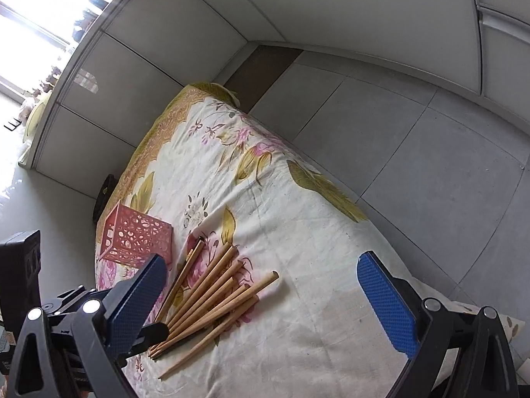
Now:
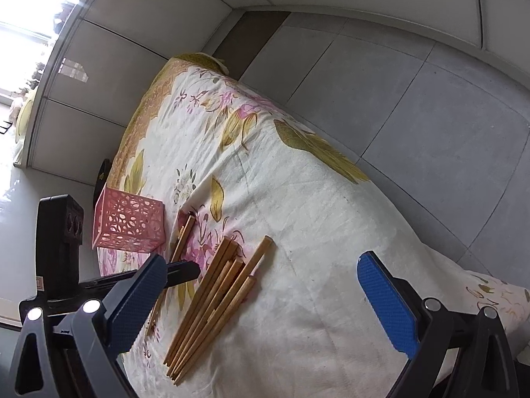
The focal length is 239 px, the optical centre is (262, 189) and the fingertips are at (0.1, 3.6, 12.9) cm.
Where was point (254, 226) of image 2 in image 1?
[264, 254]
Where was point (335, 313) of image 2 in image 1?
[334, 332]
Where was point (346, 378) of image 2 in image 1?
[341, 390]
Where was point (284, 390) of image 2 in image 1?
out of view
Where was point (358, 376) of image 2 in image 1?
[352, 388]
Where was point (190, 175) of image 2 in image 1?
[202, 202]
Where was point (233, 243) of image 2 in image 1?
[241, 268]
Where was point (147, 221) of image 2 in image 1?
[155, 241]
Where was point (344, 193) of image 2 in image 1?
[347, 230]
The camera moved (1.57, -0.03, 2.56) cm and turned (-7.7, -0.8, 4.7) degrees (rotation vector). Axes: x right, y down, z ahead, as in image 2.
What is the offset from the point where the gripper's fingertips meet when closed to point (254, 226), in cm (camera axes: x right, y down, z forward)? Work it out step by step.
Same point in image 1: (264, 254)
Lens distortion: small
With the camera's turn undone = (264, 254) rotated by (7.7, 0.8, -4.7) degrees = (271, 220)
Parallax in x = 271 - 254 = 17 px
Pixels from centre = 271 - 262 = 9 px
Depth = (focal length * move right - pixels from centre * move ahead) / parallax = (239 * 1.57 - 9 * 2.56) / 17 = (375.23 - 23.04) / 17 = 352.19 / 17 = 20.7 cm
Right of the camera = (x - centre x) * depth / focal length = (254 - 262) * 20.7 / 239 = -0.7 cm
Down from the camera = (y - centre y) * depth / focal length = (226 - 189) * 20.7 / 239 = 3.2 cm
From the fingertips = (right, down, depth) - fingertips = (-0.7, 3.2, 20.7) - (0.1, 3.6, 12.9) = (-0.8, -0.4, 7.8) cm
Between the fingers? no
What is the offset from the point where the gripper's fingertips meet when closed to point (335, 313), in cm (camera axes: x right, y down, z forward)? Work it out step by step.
Same point in image 1: (334, 332)
Lens distortion: too large to triangulate
Depth ~ 14.1 cm
Right of the camera ~ 5.0 cm
Down from the camera ~ 8.4 cm
From the fingertips = (right, down, depth) - fingertips = (5.0, 8.4, 14.1) - (0.1, 3.6, 12.9) = (4.9, 4.8, 1.2) cm
Between the fingers? no
